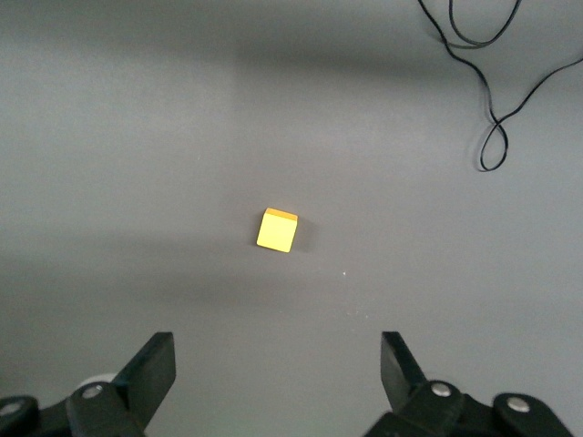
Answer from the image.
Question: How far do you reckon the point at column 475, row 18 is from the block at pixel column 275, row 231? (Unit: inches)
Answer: 17.0

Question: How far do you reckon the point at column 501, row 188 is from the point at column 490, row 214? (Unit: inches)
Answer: 1.7

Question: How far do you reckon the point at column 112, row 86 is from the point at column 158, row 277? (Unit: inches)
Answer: 12.2

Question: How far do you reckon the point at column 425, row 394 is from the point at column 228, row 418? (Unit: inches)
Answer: 25.0

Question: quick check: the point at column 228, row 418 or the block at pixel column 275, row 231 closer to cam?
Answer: block at pixel column 275, row 231

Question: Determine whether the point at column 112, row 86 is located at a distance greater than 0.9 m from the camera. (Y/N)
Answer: N

